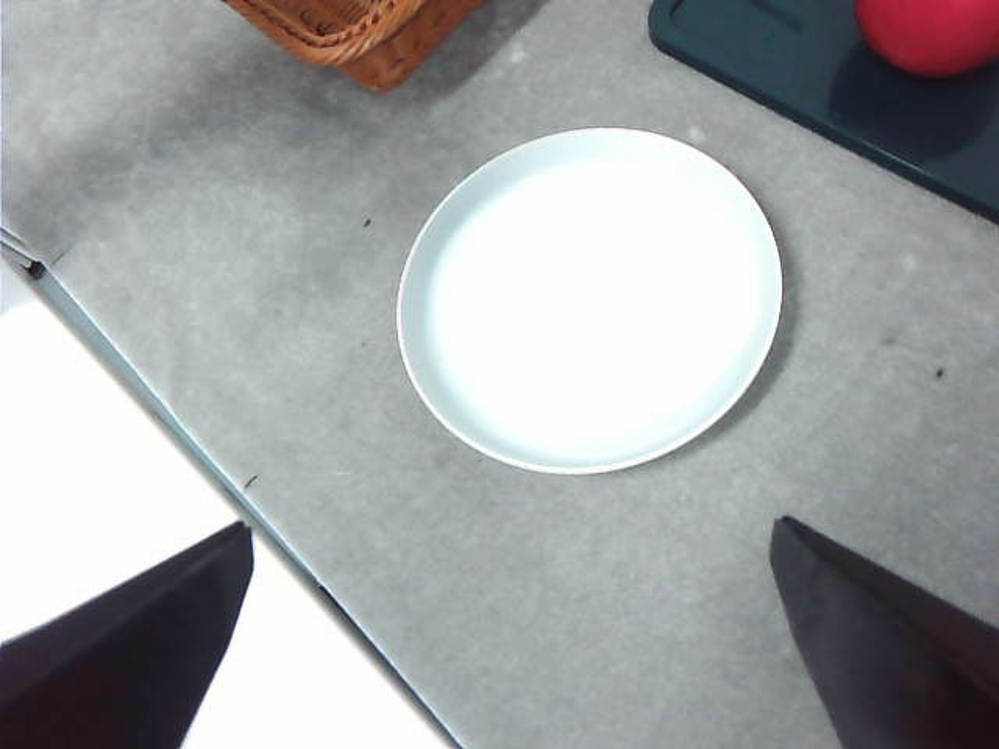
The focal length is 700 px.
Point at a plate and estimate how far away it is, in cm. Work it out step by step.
Pixel: (587, 312)
Edges: (398, 301), (779, 301)
Span in pixels = 779 - 398 = 381 px
Real span ≈ 18.4 cm
Depth = focal length · real span / span in pixels = 700 · 18.4 / 381 = 33.8 cm
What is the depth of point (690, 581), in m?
0.298
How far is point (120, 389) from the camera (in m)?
0.406
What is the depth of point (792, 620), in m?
0.114
